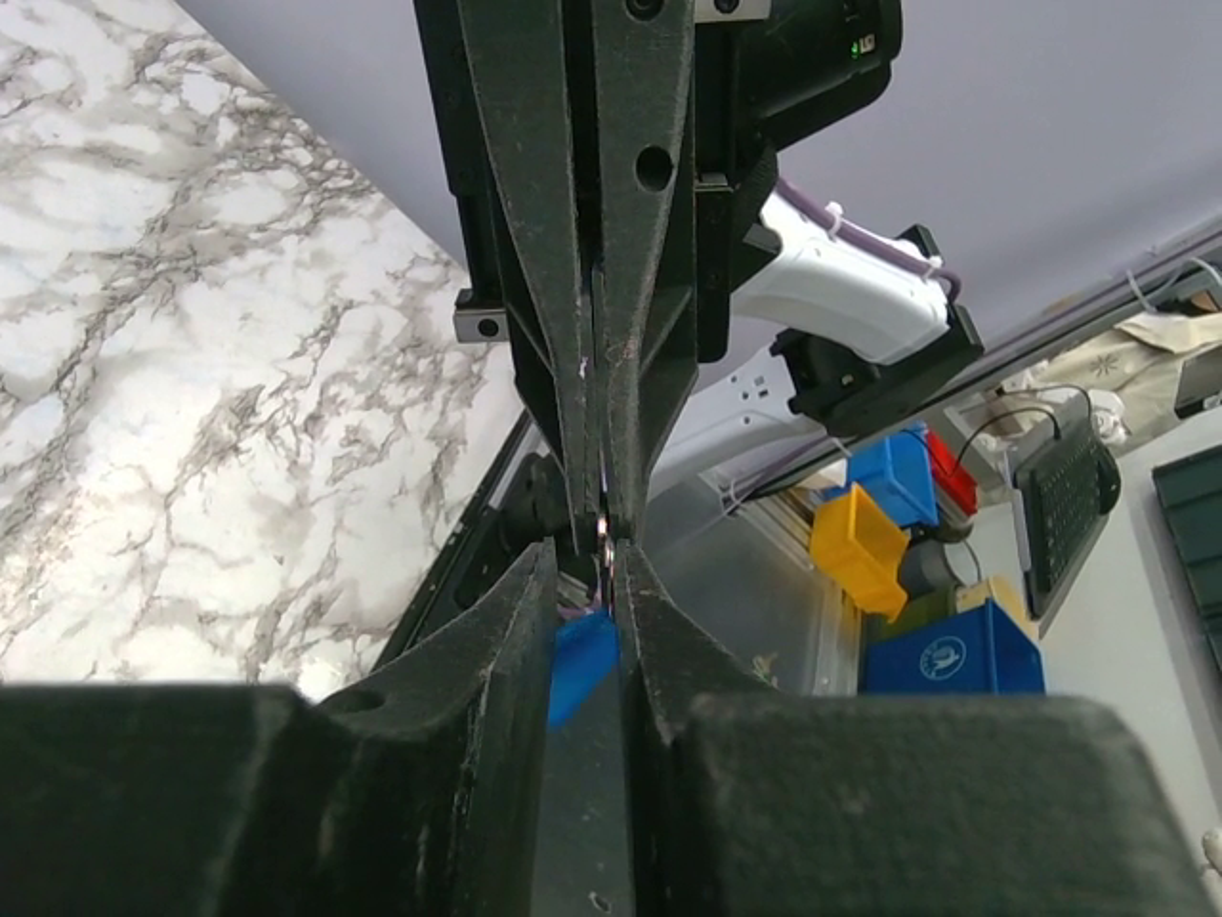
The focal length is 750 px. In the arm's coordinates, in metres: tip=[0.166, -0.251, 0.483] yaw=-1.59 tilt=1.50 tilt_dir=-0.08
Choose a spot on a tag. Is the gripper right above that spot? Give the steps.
Tag: pixel (577, 661)
Spot straight below the gripper: (107, 838)
Offset right in the picture ≈ 0.003 m
Offset up in the picture ≈ -0.018 m, ignoring height (the point only appears above the landing spot because of the viewpoint)
Picture right, in the arm's axes = (cos(yaw), sin(yaw)) = (cos(-1.59), sin(-1.59)) = (-0.019, -1.000)
Picture up, in the arm's axes = (-sin(yaw), cos(yaw)) = (1.000, -0.019)
Move = offset right × picture right + offset up × picture up = 0.003 × (-0.019, -1.000) + (-0.018) × (1.000, -0.019) = (-0.018, -0.003) m
Goal = tip + move = (0.166, -0.251) + (-0.018, -0.003) = (0.148, -0.254) m
Length of the move = √((-0.018)² + (-0.003)²) = 0.018 m
Lined up (within 0.02 m)? 0.018 < 0.02, so yes
